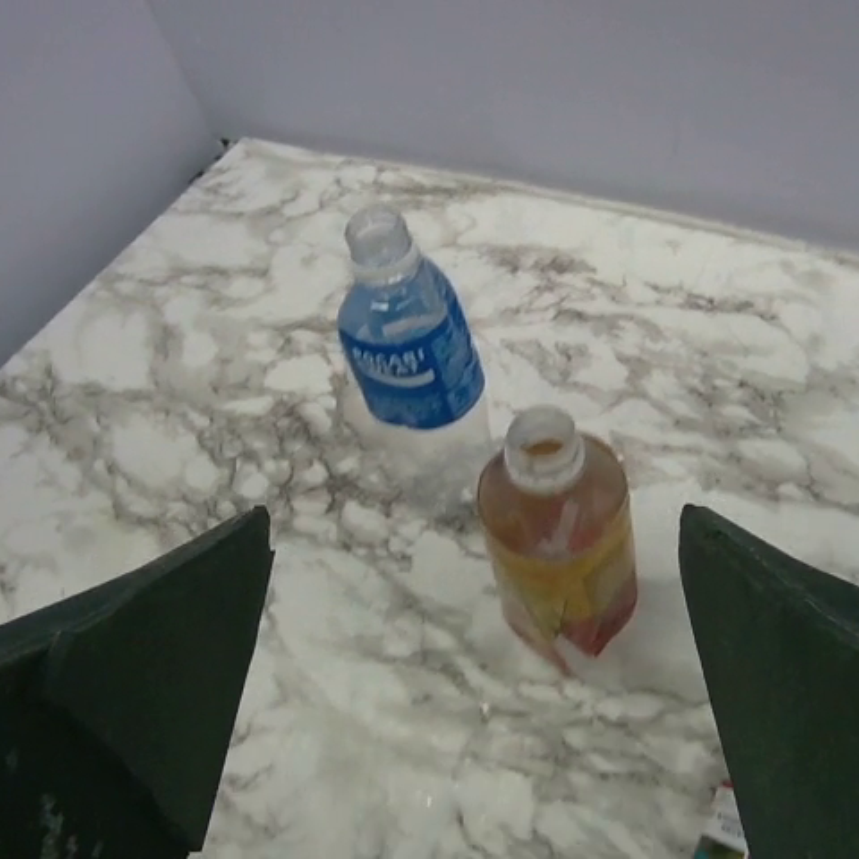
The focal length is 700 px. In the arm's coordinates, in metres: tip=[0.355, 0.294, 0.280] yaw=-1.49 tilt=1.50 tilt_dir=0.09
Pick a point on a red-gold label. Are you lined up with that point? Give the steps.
Red-gold label: at (566, 584)
Spot straight below the gripper: (568, 772)
Gap right in the picture ≈ 0.011 m
Gap up in the picture ≈ 0.052 m
Picture right, in the arm's axes = (cos(yaw), sin(yaw)) = (cos(-1.49), sin(-1.49)) = (0.081, -0.997)
Picture up, in the arm's axes = (-sin(yaw), cos(yaw)) = (0.997, 0.081)
Move = gap right × picture right + gap up × picture up = 0.011 × (0.081, -0.997) + 0.052 × (0.997, 0.081) = (0.053, -0.007) m
New position = tip + move = (0.355, 0.294) + (0.053, -0.007) = (0.408, 0.287) m
Length of the move = √(0.053² + (-0.007)²) = 0.053 m
Lined up (within 0.02 m)? 0.053 ≥ 0.02, so no
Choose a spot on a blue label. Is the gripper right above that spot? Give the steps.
Blue label: at (405, 349)
Spot straight below the gripper: (568, 772)
Gap right in the picture ≈ -0.053 m
Gap up in the picture ≈ 0.151 m
Picture right, in the arm's axes = (cos(yaw), sin(yaw)) = (cos(-1.49), sin(-1.49)) = (0.081, -0.997)
Picture up, in the arm's axes = (-sin(yaw), cos(yaw)) = (0.997, 0.081)
Move = gap right × picture right + gap up × picture up = -0.053 × (0.081, -0.997) + 0.151 × (0.997, 0.081) = (0.146, 0.065) m
New position = tip + move = (0.355, 0.294) + (0.146, 0.065) = (0.501, 0.359) m
Length of the move = √(0.146² + 0.065²) = 0.160 m
Lined up (within 0.02 m)? 0.160 ≥ 0.02, so no
